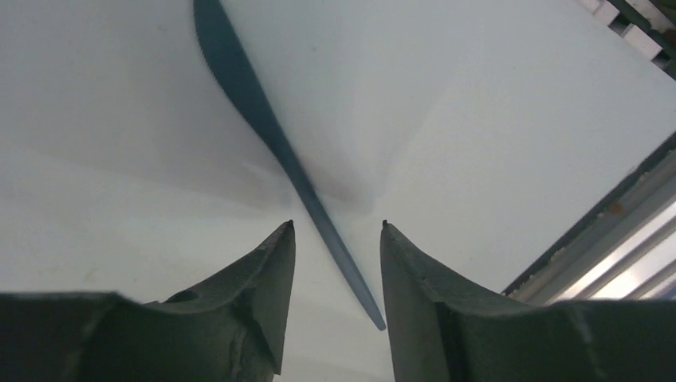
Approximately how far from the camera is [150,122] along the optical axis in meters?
0.132

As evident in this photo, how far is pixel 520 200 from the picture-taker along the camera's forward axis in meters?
0.165

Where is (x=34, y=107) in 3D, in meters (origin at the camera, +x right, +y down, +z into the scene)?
(-0.114, -0.031, 0.127)

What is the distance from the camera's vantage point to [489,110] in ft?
0.458

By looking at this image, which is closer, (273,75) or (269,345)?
(269,345)

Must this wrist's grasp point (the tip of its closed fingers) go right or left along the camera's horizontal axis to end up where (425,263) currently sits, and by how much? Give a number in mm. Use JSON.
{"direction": "right", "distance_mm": 26}

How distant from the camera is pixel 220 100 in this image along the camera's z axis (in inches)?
5.11

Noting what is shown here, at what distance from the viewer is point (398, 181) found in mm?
155

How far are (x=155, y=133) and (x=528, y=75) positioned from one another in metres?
0.149

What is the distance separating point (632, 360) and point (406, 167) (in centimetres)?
12.4

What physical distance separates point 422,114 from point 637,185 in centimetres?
12.0

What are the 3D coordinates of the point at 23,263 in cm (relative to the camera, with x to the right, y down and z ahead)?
(-15.2, 3.5, 16.3)

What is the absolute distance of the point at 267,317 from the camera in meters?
0.090

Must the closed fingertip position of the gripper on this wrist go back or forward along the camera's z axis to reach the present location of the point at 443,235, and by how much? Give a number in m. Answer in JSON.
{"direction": "forward", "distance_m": 0.023}

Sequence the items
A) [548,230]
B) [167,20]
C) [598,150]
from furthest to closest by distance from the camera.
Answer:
[548,230], [598,150], [167,20]

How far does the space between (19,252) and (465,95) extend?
213 millimetres

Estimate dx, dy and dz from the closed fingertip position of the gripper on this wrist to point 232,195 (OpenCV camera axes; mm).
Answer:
(-47, -15, 3)

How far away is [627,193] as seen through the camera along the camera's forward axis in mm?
170

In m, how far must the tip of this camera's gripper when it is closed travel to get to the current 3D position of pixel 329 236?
0.020

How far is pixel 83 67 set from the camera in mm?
120

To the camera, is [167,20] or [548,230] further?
[548,230]

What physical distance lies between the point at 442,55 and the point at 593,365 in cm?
11.8

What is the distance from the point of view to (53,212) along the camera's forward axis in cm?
15.0

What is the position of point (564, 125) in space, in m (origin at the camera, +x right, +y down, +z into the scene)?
(0.096, -0.028, 0.146)

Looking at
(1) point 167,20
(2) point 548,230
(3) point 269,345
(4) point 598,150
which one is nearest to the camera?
(3) point 269,345

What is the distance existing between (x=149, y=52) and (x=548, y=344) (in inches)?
5.44

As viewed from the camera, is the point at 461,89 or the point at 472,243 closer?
the point at 461,89
